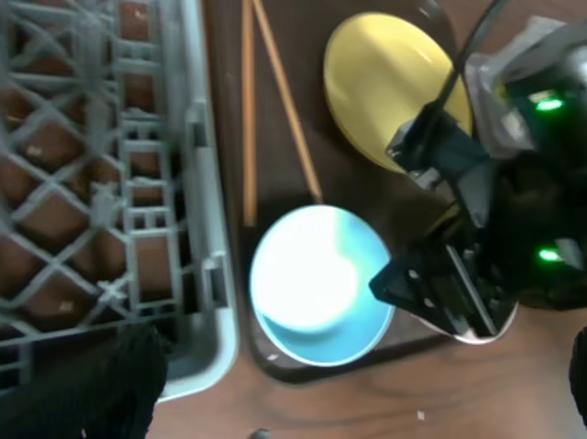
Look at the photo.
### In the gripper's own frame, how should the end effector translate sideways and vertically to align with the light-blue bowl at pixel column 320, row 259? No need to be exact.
It's 3 centimetres left and 14 centimetres down in the gripper's frame.

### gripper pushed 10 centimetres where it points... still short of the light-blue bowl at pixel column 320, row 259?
yes

